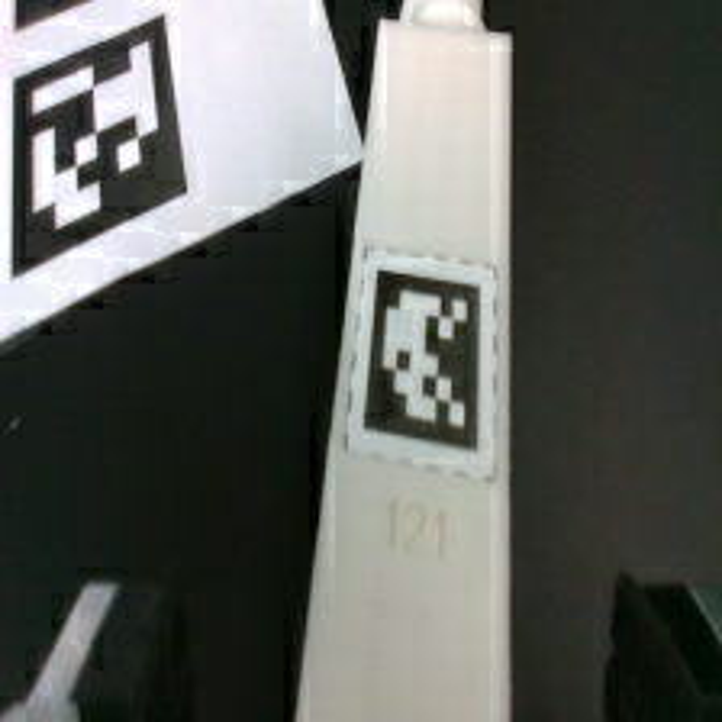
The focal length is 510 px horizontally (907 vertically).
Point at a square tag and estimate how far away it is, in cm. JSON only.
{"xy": [423, 378], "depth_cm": 9.0}
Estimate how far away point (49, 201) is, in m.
0.147
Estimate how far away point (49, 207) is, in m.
0.146
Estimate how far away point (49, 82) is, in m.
0.162
